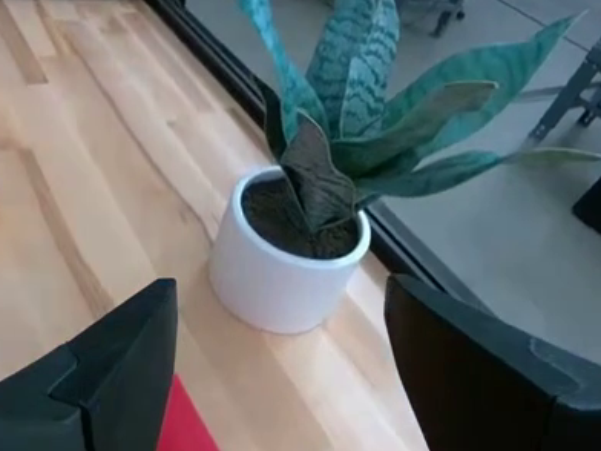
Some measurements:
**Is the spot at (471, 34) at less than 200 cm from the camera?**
no

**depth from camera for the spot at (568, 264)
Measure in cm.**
217.9 cm

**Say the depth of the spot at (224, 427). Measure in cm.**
28.7 cm

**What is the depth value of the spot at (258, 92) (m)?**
0.537 m

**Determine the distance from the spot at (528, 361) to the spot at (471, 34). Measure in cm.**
413.2 cm

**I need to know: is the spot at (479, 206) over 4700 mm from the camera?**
no

